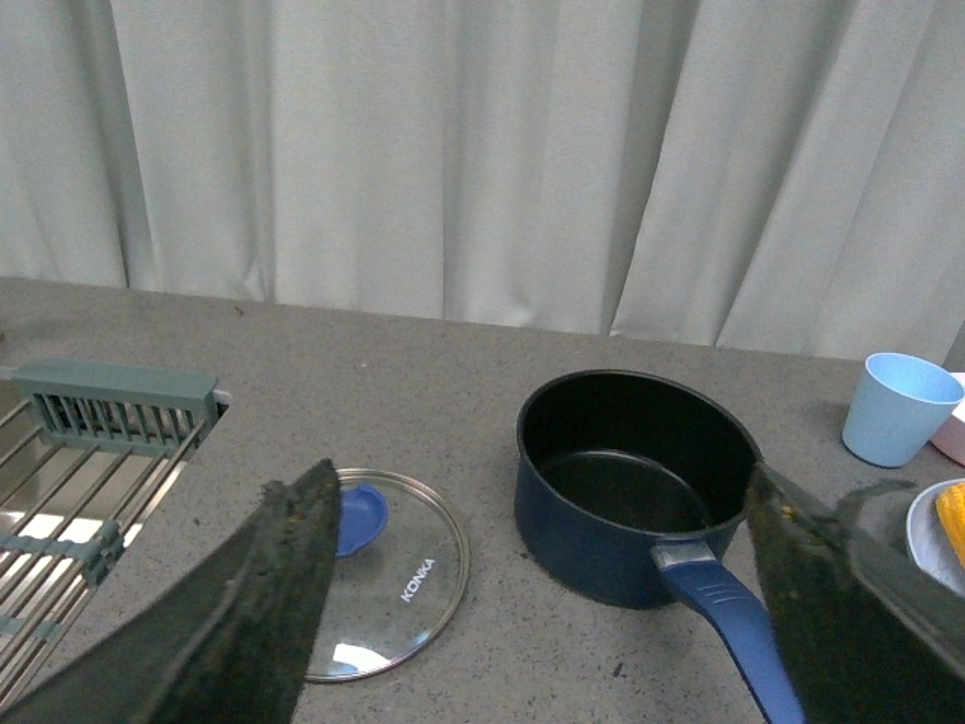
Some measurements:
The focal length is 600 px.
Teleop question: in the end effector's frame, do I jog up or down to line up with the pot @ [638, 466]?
down
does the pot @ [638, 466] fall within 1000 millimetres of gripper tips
yes
